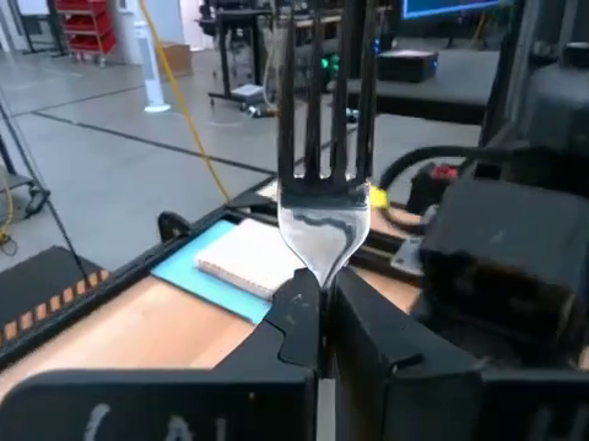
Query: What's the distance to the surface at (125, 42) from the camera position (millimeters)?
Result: 6264
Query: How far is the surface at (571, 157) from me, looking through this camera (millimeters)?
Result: 167
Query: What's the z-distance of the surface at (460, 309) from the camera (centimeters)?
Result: 16.3
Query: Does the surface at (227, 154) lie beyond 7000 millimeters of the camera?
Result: No
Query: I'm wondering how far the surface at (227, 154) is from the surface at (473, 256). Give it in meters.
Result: 3.301
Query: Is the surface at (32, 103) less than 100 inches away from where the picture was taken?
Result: No
